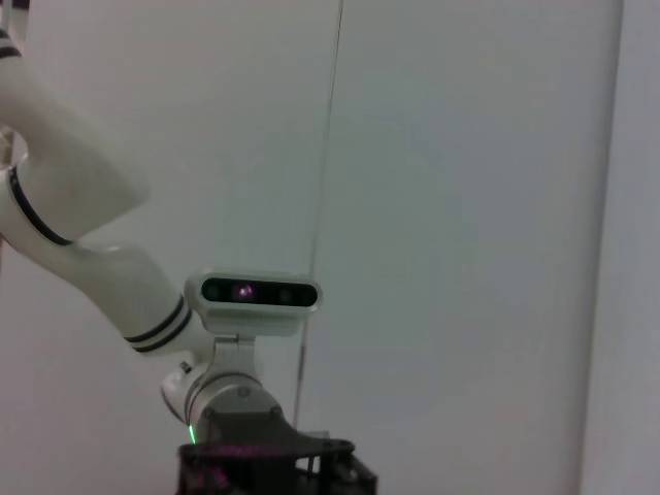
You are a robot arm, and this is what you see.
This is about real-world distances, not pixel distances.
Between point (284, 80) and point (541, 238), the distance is 37.7 centimeters.
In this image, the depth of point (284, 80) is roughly 76.8 centimeters.
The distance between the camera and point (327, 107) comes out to 77.1 centimeters.
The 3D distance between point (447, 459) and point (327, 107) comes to 46.6 centimeters.
